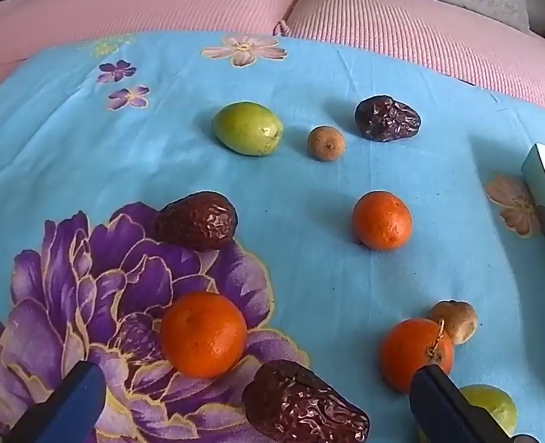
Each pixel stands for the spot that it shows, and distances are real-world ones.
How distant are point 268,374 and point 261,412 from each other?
0.015 m

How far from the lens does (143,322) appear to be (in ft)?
0.550

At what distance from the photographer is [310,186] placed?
24.0 centimetres

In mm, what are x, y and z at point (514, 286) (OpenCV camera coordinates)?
(156, 38, 196)

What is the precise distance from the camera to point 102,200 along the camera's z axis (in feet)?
0.705

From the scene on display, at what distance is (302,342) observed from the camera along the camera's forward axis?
0.550ft

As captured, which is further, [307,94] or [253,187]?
[307,94]

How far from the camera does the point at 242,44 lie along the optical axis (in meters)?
0.371

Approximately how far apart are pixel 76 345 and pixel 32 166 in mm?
156

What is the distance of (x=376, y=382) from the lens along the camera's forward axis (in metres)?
0.156

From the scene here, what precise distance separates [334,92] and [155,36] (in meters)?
0.227

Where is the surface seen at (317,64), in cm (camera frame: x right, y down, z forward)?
(4.7, -16.1, 35.0)

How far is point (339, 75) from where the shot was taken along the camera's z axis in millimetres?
339

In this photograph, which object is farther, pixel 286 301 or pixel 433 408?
pixel 286 301

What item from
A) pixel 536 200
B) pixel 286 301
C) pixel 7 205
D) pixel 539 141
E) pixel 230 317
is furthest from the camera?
pixel 539 141

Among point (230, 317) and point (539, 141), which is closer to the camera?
point (230, 317)

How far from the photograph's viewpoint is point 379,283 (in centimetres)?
19.2

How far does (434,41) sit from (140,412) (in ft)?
1.804

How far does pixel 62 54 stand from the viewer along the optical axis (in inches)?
14.23

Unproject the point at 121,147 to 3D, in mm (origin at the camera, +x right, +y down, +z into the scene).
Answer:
(-110, -56, 251)

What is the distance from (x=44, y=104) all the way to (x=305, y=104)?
0.242 meters

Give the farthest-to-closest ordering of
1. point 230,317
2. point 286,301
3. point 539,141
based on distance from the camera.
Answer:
point 539,141 → point 286,301 → point 230,317

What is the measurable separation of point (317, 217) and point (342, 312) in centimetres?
6.5
